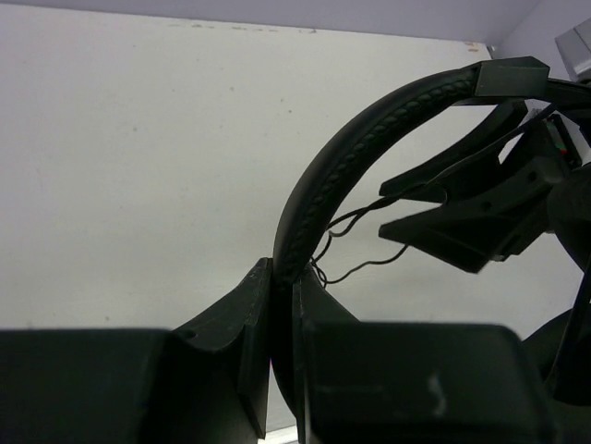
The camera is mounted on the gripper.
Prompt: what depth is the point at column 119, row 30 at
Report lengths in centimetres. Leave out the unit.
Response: 61

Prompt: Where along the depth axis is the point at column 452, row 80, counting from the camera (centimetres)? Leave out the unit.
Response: 11

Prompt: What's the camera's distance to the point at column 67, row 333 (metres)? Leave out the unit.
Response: 0.03

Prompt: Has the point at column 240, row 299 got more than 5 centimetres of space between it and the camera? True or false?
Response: True

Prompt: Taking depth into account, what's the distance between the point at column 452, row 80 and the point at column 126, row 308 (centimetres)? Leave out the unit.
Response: 47

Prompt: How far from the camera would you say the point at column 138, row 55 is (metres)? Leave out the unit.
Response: 0.60

